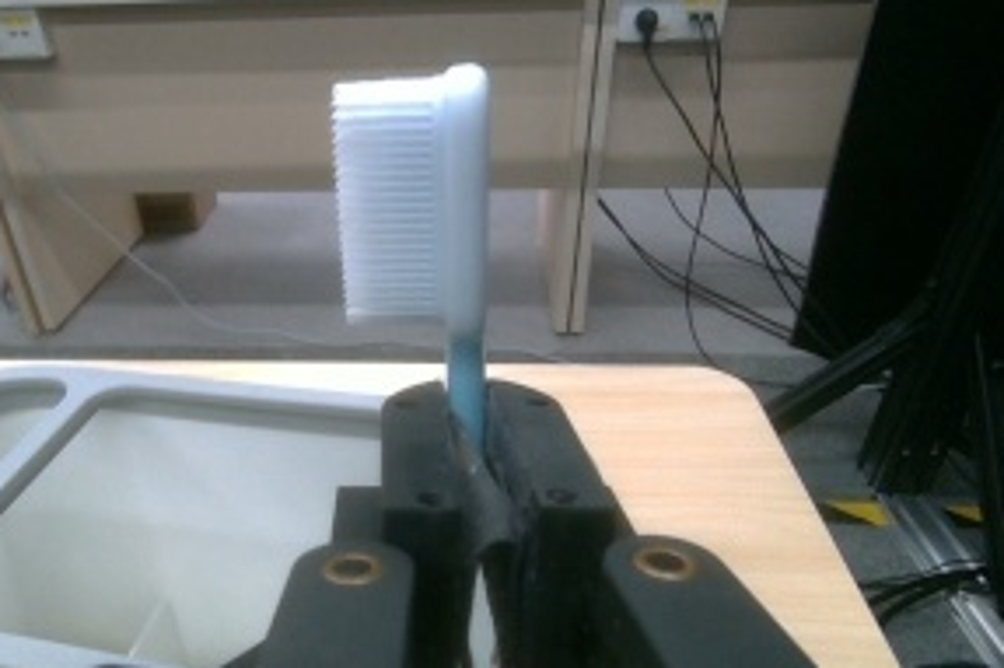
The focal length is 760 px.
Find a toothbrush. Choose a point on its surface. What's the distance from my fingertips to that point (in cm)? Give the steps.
Where the fingertips would meet: pixel (454, 439), depth ≈ 11.2 cm
Toothbrush: pixel (407, 120), depth ≈ 9.0 cm
Ahead = object depth − fingertip depth = 9.0 − 11.2 = -2.2 cm
Right of the fingertips ≈ -0.7 cm
Down from the fingertips ≈ -3.9 cm
Straight-line distance = √(ahead² + right² + down²) = √((-2.2)² + (-0.7)² + (-3.9)²) = 4.5 cm
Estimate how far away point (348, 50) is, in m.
1.340
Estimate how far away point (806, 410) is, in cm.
116.6
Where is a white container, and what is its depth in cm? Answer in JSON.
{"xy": [64, 526], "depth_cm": 17.0}
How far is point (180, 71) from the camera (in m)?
1.381
